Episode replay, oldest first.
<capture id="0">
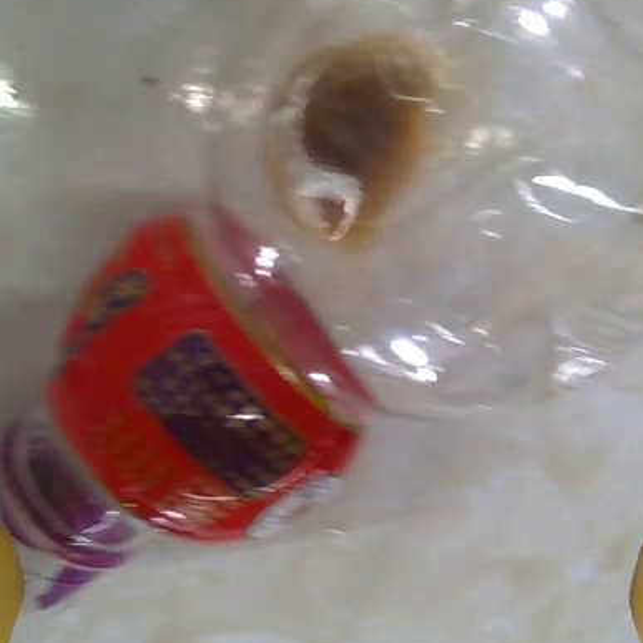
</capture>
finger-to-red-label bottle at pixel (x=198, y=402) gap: 3.0 cm
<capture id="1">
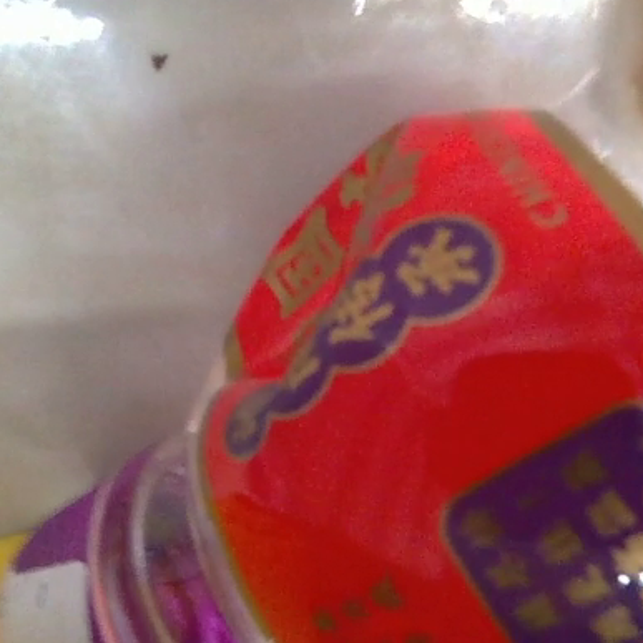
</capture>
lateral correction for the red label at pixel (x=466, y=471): right by 1.0 cm
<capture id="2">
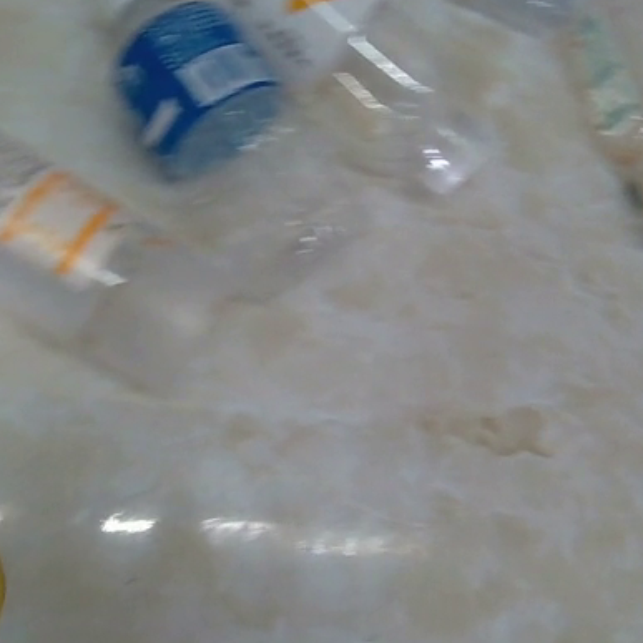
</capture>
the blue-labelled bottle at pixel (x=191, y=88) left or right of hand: left
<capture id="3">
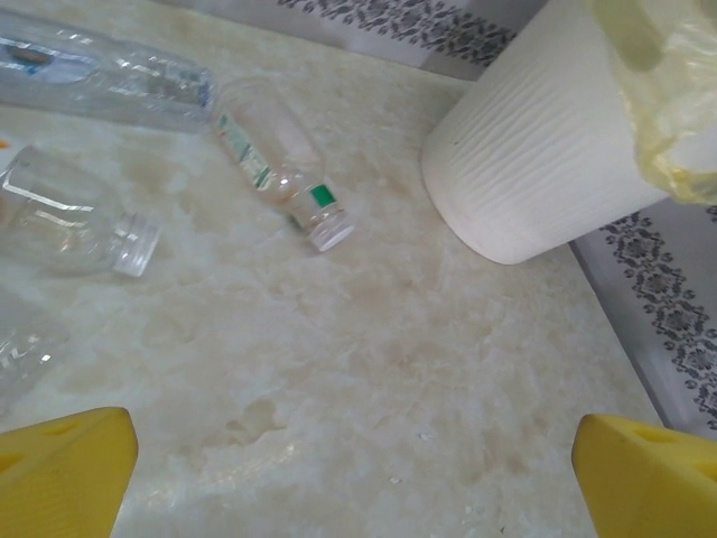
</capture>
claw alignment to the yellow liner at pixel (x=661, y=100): right by 23.6 cm; up by 4.4 cm
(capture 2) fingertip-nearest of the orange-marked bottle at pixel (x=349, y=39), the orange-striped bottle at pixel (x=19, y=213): the orange-striped bottle
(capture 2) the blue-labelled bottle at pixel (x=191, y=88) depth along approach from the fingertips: 20.9 cm
